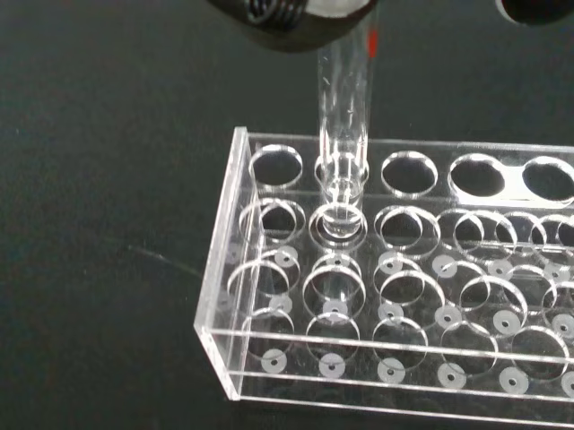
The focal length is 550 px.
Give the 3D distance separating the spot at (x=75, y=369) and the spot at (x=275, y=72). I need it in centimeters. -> approx. 20.1cm
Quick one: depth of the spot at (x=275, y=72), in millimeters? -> approx. 335mm
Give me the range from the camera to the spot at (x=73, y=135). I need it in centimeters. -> approx. 31.4cm
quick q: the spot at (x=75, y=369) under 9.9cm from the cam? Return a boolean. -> false
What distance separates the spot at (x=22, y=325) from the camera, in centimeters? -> approx. 25.0cm
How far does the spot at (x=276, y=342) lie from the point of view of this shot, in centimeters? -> approx. 23.4cm
